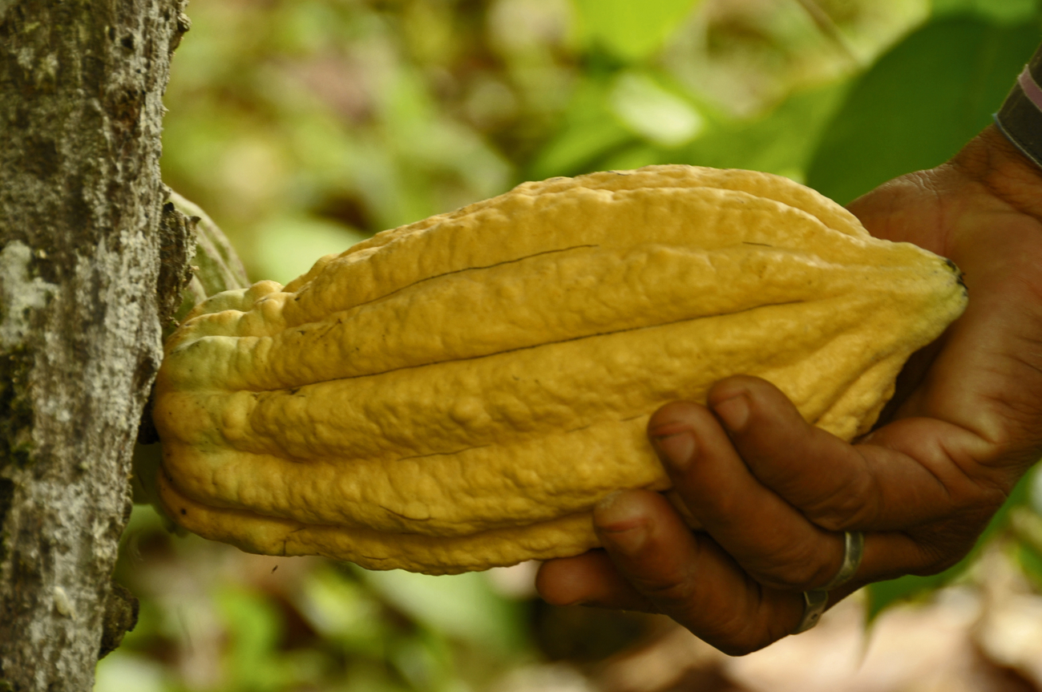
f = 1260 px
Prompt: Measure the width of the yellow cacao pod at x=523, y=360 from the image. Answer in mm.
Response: 80 millimeters

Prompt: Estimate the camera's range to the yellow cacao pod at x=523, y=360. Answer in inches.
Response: 10.7 inches

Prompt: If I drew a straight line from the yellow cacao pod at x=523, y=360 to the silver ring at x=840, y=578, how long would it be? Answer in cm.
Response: 9.8 centimeters

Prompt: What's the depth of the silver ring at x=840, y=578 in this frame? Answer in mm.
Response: 302 millimeters

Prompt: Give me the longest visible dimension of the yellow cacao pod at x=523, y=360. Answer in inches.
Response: 6.9 inches

